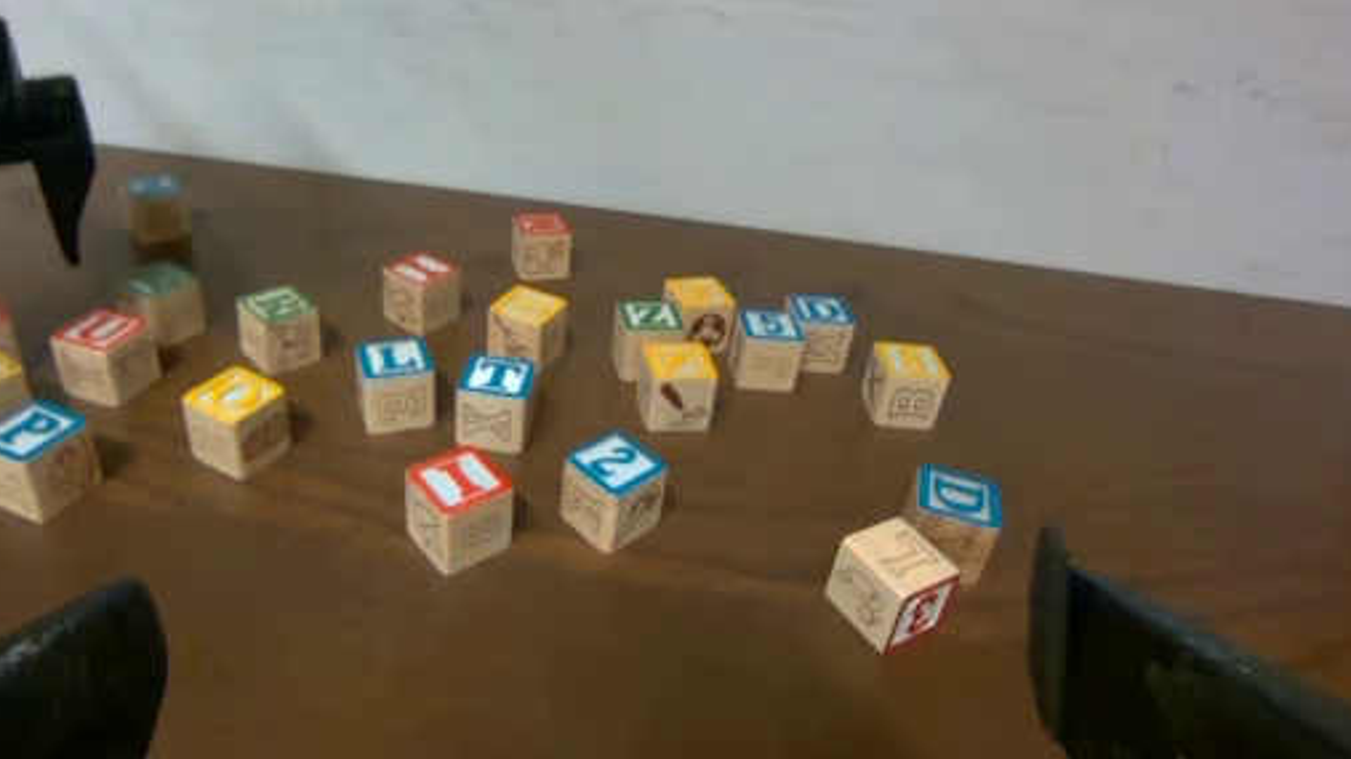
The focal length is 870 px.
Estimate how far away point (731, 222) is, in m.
0.621
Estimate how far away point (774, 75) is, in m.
0.565
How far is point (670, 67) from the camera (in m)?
0.571
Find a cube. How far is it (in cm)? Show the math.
Pixel: (891, 589)
Endpoints: (846, 538), (935, 627)
Span in the image = √((935 − 846)² + (627 − 538)²) = 126 px
Actual span ≈ 4.5 cm
Distance = focal length × actual span / span in the image = 870 × 4.5 / 126 = 31.1 cm
